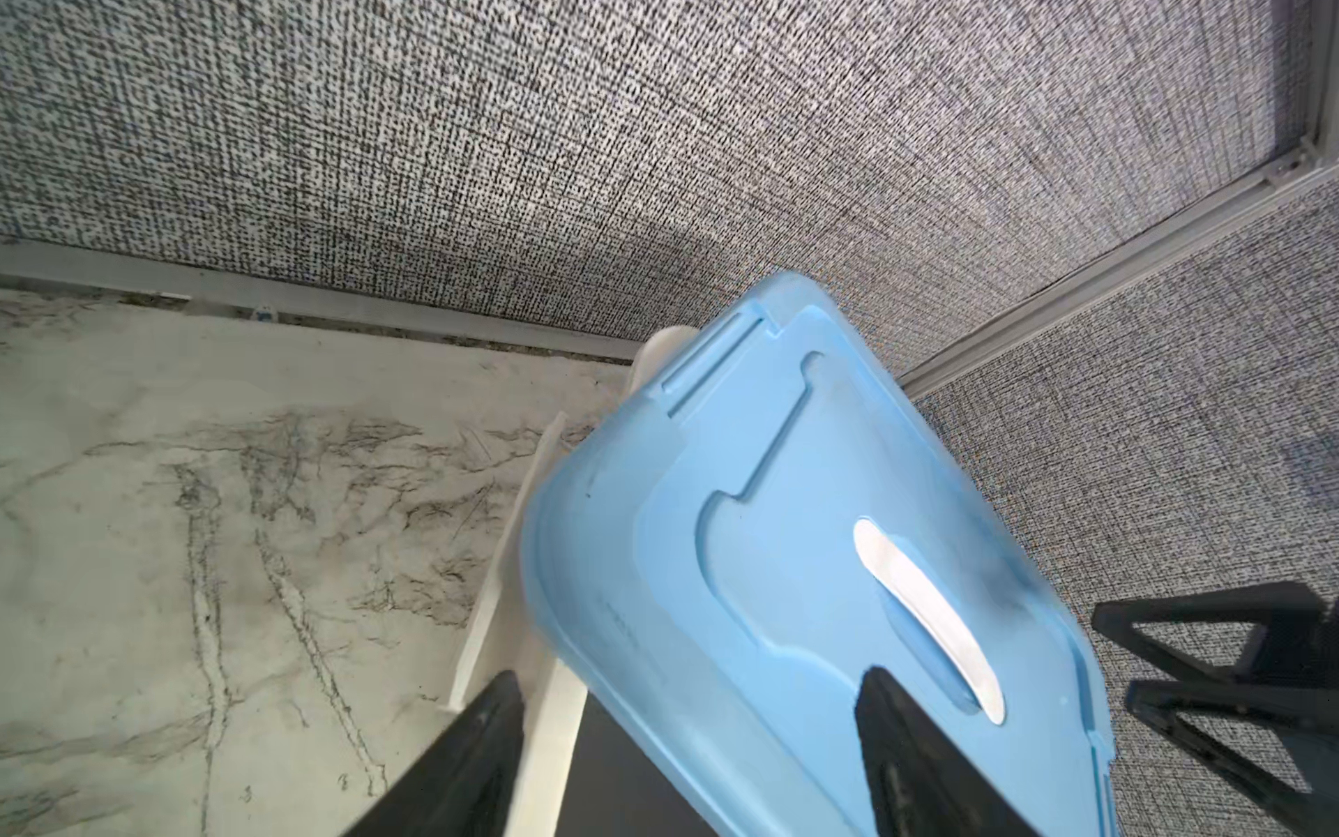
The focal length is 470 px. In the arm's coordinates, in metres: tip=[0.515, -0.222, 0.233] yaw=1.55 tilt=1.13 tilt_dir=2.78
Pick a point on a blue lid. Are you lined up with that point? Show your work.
Blue lid: at (708, 597)
Where the gripper would land, going straight down: (591, 711)
Gap right in the image ≈ 0.032 m
Gap up in the image ≈ 0.031 m
Image right, in the arm's axes = (cos(yaw), sin(yaw)) = (cos(1.55), sin(1.55)) = (0.021, 1.000)
Image up, in the arm's axes = (-sin(yaw), cos(yaw)) = (-1.000, 0.021)
Move = gap right × image right + gap up × image up = 0.032 × (0.021, 1.000) + 0.031 × (-1.000, 0.021) = (-0.030, 0.033) m
Target = tip + move = (0.515, -0.222) + (-0.030, 0.033) = (0.485, -0.189) m
Length of the move = √((-0.030)² + 0.033²) = 0.045 m
Lined up (within 0.02 m)? 0.045 ≥ 0.02, so no
